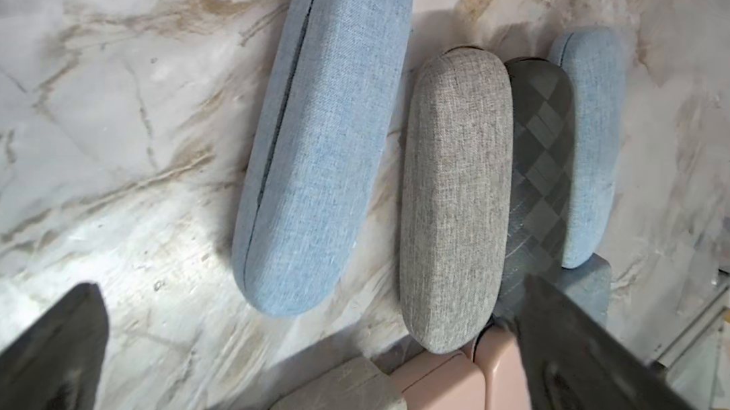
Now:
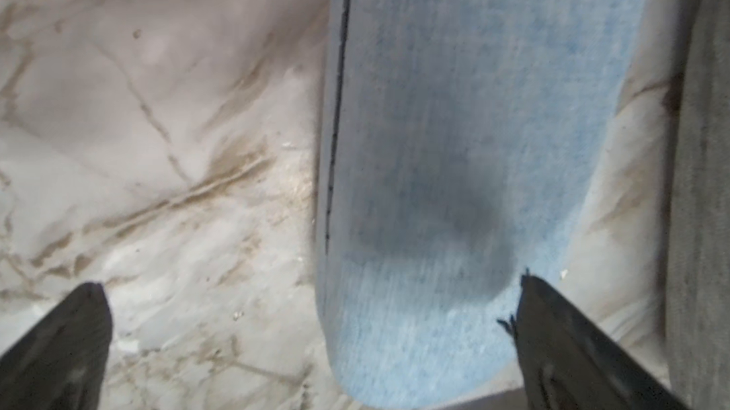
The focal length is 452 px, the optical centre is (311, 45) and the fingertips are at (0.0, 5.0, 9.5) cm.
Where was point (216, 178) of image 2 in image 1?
[175, 167]
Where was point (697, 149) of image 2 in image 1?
[414, 154]
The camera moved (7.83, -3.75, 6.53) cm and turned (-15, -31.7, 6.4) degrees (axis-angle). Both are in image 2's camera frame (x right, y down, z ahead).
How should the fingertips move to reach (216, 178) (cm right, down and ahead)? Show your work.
Same point in image 1: (175, 167)
Lens distortion: small
With the camera's turn undone = (175, 167) rotated by (15, 31.7, -6.4) degrees = (440, 43)
Parallax in x = 440 - 216 = 224 px
Pixels from centre = 440 - 311 = 129 px
Depth = (focal length × move right - pixels from centre × move ahead) / parallax = (452 × 7.83 - 129 × 6.53) / 224 = (3539.16 - 842.37) / 224 = 2696.79 / 224 = 12.0 cm
Right of the camera ≈ -2.5 cm
Down from the camera ≈ 3.3 cm
Offset = (right, down, depth) - fingertips = (-2.5, 3.3, 12.0) - (0.0, 5.0, 9.5) = (-2.5, -1.7, 2.5) cm
Would the fingertips close on that exact spot? no
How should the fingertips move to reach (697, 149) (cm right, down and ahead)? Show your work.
Same point in image 1: (414, 154)
Lens distortion: small
With the camera's turn undone = (414, 154) rotated by (15, 31.7, -6.4) degrees = (757, 14)
Parallax in y = 14 - 149 = -135 px
Pixels from centre = 14 - 45 = -31 px
Depth = (focal length × move down - pixels from centre × move ahead) / parallax = (452 × (-3.75) - (-31) × 6.53) / (-135) = (-1695 - (-202.43)) / (-135) = -1492.57 / (-135) = 11.1 cm
Right of the camera ≈ 9.5 cm
Down from the camera ≈ 2.4 cm
Offset = (right, down, depth) - fingertips = (9.5, 2.4, 11.1) - (0.0, 5.0, 9.5) = (9.5, -2.6, 1.6) cm
Would the fingertips close on that exact spot? no
